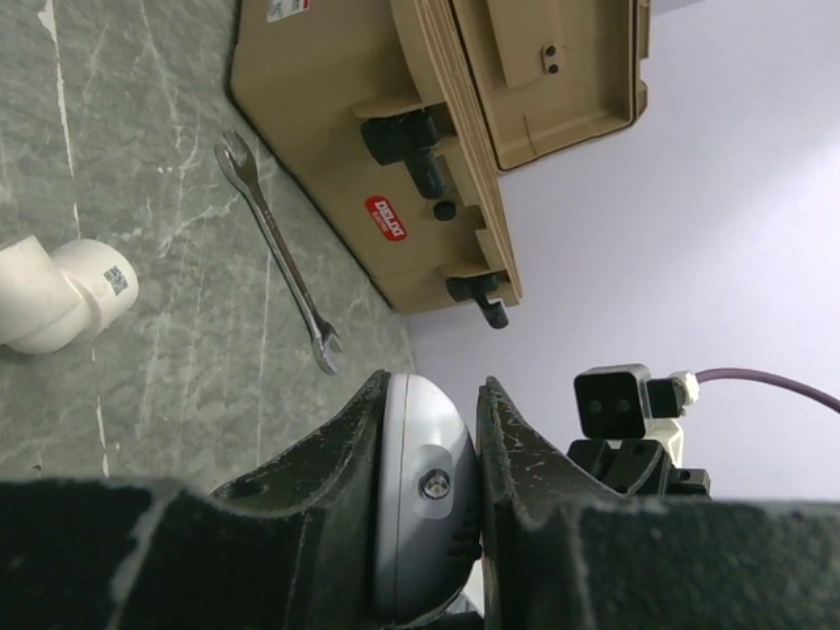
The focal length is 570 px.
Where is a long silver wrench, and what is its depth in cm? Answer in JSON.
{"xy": [231, 150], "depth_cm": 44.4}
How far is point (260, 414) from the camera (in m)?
0.40
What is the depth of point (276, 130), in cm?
48.7
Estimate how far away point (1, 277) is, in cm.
20.1
